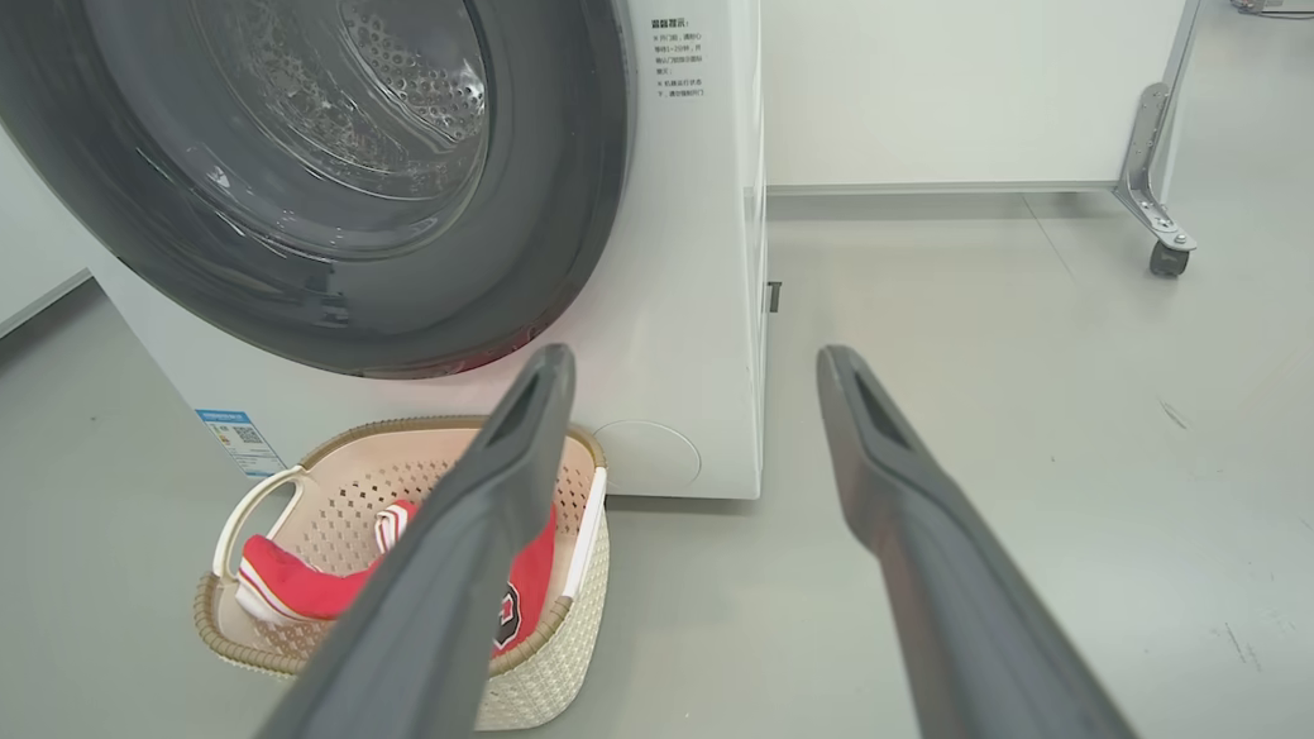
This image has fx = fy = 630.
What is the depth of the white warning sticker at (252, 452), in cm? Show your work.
Physical size ≈ 8.7 cm
Endpoints: (219, 411), (270, 475)
Size in the image = √((270 - 219)² + (475 - 411)²) = 82 px
Depth = focal length × physical size / size in the image = 630 × 8.7 / 82 = 66.8 cm
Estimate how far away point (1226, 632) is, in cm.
45.6
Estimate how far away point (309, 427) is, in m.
0.592
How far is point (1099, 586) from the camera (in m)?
0.499
